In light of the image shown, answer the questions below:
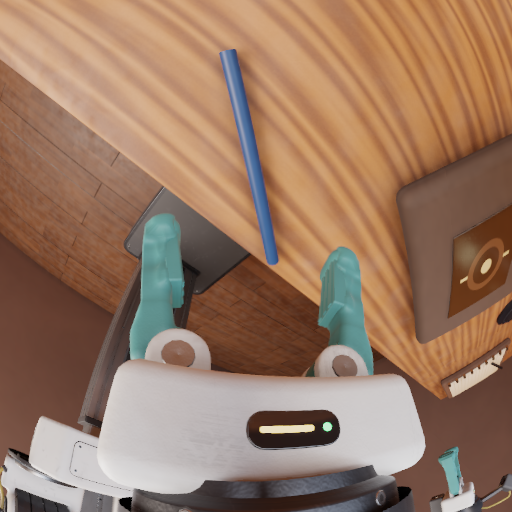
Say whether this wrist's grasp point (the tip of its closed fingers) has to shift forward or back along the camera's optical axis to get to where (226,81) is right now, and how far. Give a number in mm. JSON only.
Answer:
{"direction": "forward", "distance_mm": 42}

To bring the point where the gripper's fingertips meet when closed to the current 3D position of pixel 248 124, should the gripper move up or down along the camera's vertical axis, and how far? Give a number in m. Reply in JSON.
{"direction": "up", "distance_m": 0.104}

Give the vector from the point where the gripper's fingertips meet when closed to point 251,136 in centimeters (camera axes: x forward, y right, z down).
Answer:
(7.0, -0.3, -9.6)

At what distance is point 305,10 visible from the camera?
0.428 ft

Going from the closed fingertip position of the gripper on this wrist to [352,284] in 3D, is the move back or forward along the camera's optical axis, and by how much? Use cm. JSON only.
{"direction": "back", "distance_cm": 1.7}

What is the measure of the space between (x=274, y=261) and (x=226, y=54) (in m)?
0.211

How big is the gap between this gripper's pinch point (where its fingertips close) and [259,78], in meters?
0.151

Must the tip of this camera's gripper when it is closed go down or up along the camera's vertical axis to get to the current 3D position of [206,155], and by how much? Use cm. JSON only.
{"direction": "up", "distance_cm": 8.8}

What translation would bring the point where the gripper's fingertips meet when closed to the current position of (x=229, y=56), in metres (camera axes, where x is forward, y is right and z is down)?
(0.026, -0.020, -0.149)

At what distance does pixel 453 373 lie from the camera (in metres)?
0.664

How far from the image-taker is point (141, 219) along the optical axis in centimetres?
82.0

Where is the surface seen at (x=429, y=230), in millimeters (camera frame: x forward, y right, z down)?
(228, 190, -28)

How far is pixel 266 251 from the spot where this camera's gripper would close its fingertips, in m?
0.148

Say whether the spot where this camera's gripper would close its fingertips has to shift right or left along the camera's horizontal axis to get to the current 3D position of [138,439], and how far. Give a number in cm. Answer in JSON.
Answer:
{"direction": "left", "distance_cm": 2.0}

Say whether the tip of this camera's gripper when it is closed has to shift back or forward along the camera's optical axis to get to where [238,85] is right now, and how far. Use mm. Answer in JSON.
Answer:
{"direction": "forward", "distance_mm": 42}

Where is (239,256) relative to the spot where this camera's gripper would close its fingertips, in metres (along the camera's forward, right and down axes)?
(0.812, -0.062, 0.006)

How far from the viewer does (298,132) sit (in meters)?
0.202

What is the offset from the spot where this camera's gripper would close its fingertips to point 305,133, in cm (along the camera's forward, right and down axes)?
(8.0, 4.5, -10.5)
